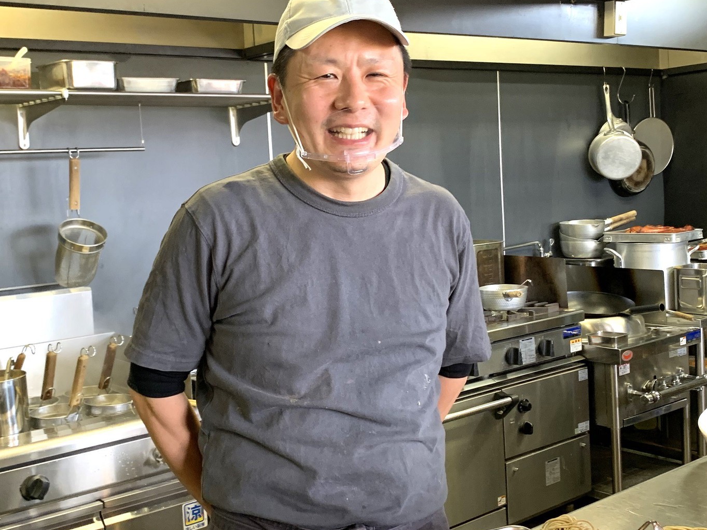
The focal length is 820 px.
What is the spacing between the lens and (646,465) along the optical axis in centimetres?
403

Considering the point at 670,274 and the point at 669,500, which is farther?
the point at 670,274

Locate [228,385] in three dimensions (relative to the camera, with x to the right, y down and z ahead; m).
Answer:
(-0.20, 0.19, 1.28)

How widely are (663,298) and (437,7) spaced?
1884mm

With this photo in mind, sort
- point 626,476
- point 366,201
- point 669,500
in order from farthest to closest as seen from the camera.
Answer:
point 626,476 > point 669,500 > point 366,201

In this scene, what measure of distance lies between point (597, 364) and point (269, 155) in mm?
1606

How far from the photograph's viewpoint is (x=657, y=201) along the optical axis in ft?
16.6

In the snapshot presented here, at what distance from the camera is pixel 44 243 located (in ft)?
9.04

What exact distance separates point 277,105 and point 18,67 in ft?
4.54

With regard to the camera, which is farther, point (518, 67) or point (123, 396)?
point (518, 67)

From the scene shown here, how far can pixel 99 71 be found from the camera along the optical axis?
253cm

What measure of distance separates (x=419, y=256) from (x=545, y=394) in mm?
2087

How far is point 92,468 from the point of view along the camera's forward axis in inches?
88.5

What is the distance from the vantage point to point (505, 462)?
3.17m

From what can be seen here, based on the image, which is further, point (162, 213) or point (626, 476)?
point (626, 476)

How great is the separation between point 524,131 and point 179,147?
2.03m

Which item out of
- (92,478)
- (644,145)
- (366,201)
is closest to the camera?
(366,201)

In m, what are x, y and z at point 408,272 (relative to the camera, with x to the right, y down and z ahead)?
(0.09, 0.01, 1.36)

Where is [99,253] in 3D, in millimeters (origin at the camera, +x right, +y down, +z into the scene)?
(-847, -39, 2715)

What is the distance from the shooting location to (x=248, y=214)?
51.4 inches

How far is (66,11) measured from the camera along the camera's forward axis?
2.60 metres

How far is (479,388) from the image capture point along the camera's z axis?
3.12 metres

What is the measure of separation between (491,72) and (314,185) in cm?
303
